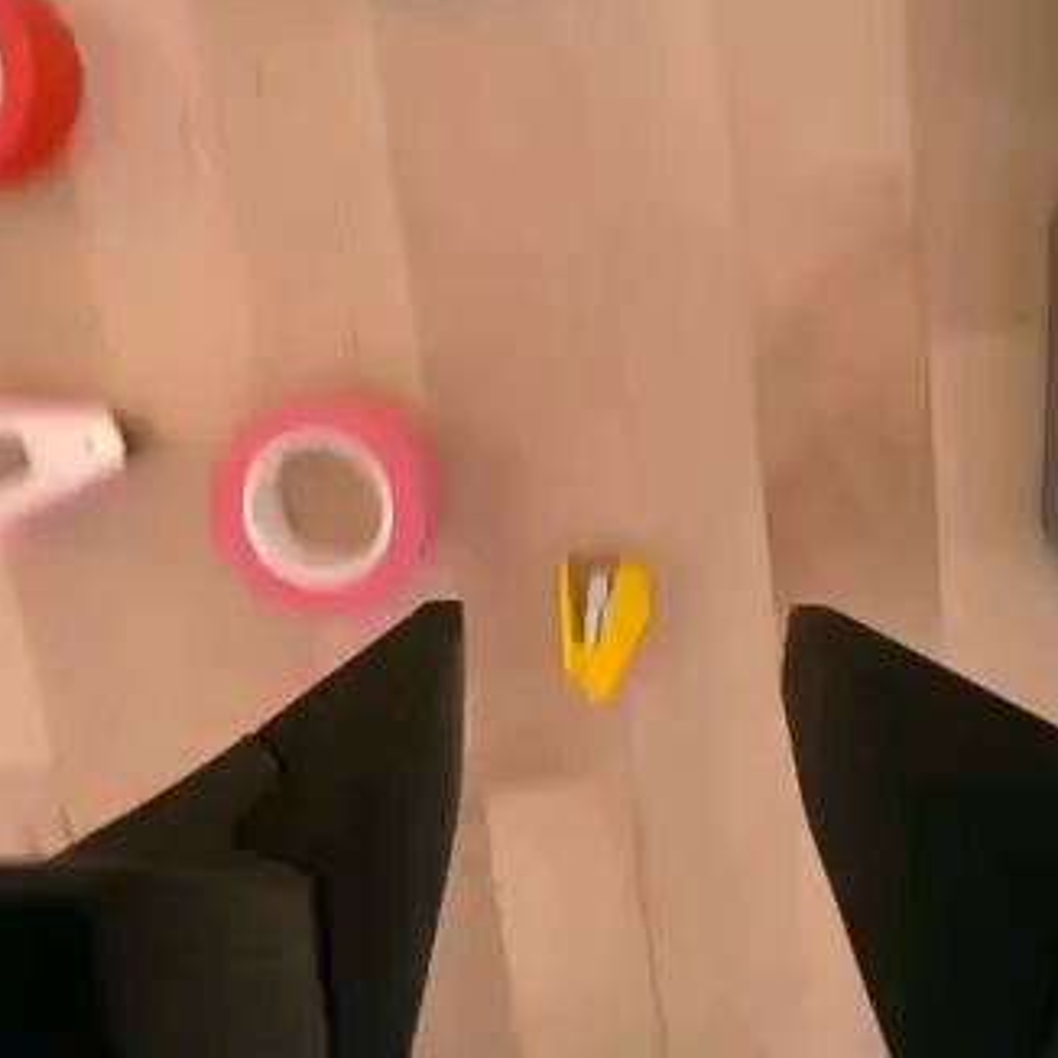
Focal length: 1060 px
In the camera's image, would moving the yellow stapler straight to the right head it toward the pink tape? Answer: No.
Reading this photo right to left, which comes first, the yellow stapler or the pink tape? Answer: The yellow stapler.
